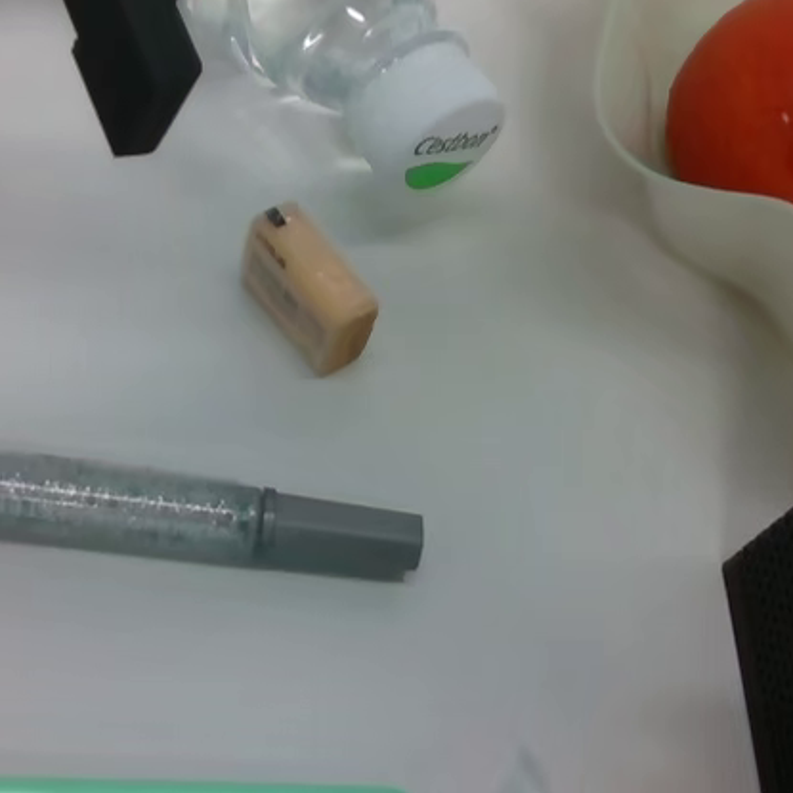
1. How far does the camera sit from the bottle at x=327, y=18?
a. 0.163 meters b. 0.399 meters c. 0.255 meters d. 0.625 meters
c. 0.255 meters
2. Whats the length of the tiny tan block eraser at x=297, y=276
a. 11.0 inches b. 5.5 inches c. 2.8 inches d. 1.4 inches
d. 1.4 inches
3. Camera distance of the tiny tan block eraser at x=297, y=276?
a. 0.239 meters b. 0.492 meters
a. 0.239 meters
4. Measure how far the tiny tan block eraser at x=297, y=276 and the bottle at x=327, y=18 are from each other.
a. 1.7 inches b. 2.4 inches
b. 2.4 inches
